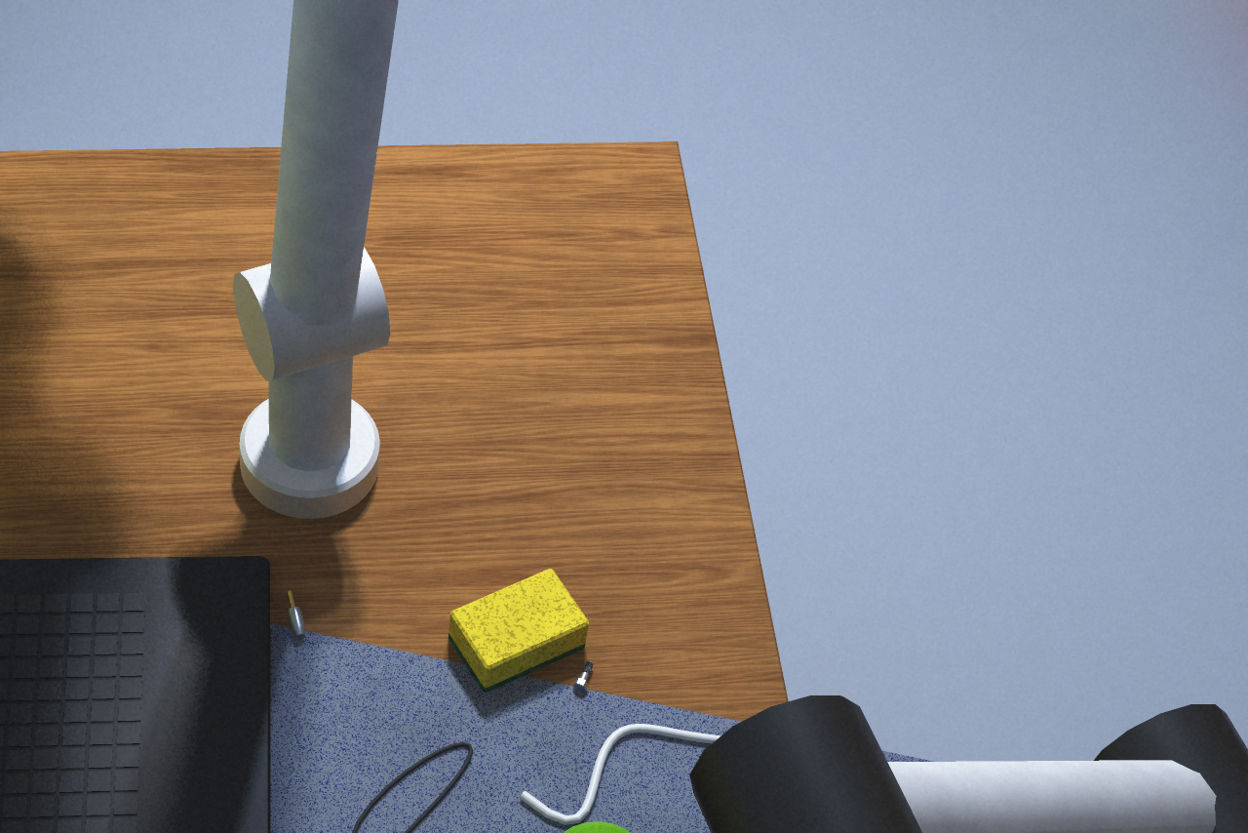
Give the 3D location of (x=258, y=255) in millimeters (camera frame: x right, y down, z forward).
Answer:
(-309, -137, 2036)

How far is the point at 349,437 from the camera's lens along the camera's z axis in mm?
1863

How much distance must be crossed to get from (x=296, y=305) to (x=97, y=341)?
0.326 meters

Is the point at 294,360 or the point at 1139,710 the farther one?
the point at 1139,710

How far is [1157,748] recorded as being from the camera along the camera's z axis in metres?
1.441

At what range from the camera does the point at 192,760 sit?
1.713m

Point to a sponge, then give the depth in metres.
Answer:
[518,630], 1.785 metres

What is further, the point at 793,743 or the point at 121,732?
the point at 121,732

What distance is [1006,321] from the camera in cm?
291.1

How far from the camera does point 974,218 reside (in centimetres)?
301.4

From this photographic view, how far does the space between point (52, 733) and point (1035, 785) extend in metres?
0.751

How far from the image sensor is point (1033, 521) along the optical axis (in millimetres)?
2722

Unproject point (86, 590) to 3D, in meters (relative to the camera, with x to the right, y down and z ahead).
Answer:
(-0.401, 0.130, 1.793)

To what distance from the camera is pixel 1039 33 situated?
10.657 ft

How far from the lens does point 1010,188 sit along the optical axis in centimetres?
305.5

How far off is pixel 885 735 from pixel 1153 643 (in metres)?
0.337

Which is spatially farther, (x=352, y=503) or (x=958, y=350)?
(x=958, y=350)

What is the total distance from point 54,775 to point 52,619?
132 millimetres
